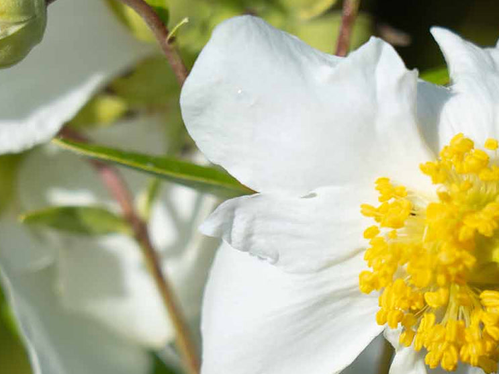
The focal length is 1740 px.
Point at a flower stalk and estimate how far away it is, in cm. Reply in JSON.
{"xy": [188, 349], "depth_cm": 18.8}
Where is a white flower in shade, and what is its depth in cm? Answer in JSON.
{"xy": [453, 246], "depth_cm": 16.7}
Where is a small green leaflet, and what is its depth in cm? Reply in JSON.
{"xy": [162, 168], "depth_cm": 16.9}
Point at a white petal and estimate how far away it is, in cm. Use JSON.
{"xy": [301, 111], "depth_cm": 16.4}
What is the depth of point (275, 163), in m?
0.166
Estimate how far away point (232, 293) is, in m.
0.170
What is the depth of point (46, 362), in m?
0.191
